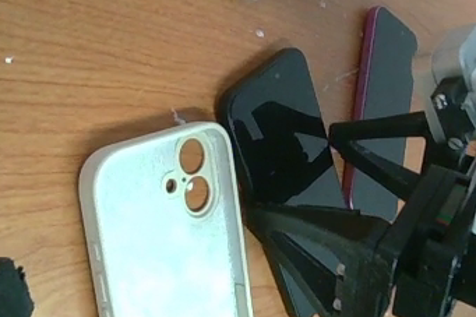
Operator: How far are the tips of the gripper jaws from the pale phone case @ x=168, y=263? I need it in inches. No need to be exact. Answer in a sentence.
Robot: The distance separating the pale phone case @ x=168, y=263 from the fingertips is 6 inches.
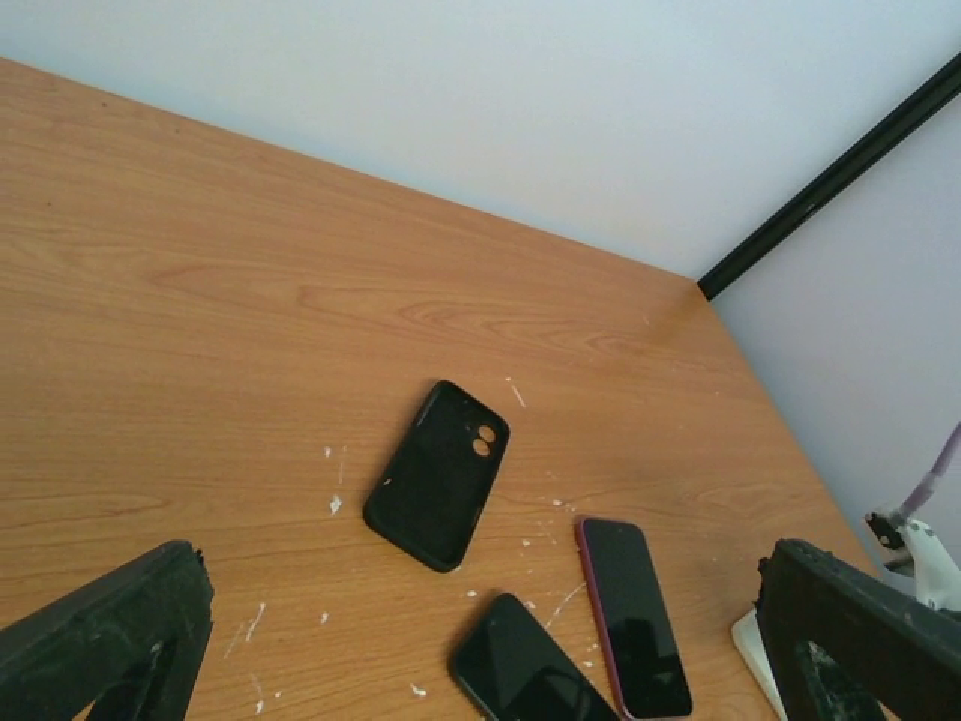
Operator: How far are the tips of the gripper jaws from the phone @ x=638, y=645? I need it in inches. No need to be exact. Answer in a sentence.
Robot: The distance separating the phone @ x=638, y=645 from the fingertips is 16 inches.
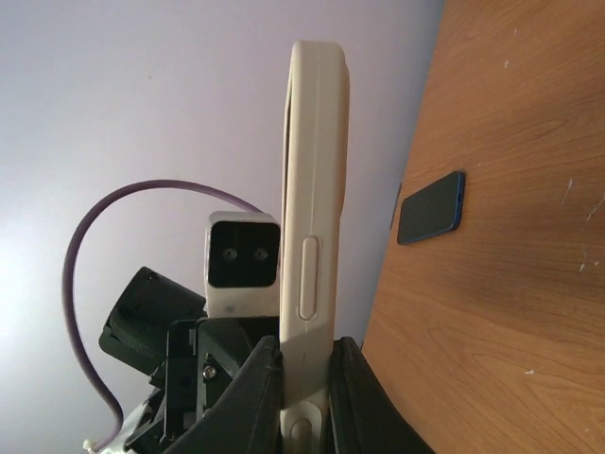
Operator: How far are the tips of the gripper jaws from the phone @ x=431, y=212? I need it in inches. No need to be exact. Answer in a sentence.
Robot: The distance separating the phone @ x=431, y=212 from the fingertips is 16 inches.
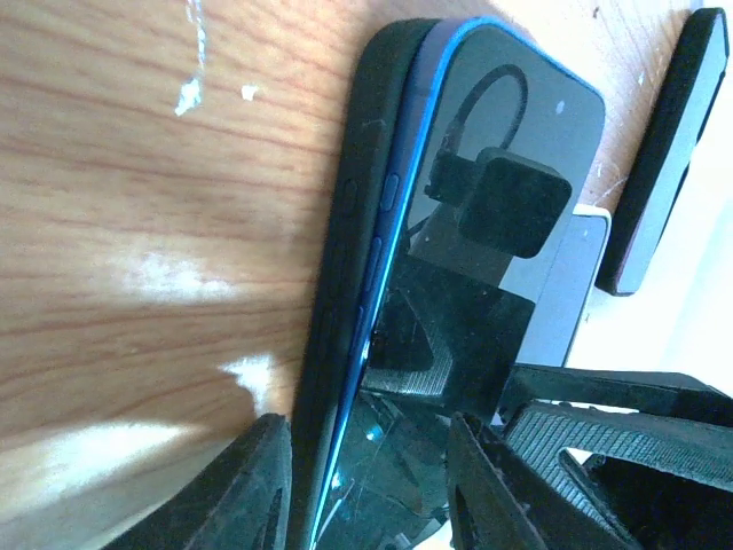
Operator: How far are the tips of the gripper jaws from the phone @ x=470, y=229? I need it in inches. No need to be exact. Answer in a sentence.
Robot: The distance separating the phone @ x=470, y=229 from the fingertips is 2 inches.
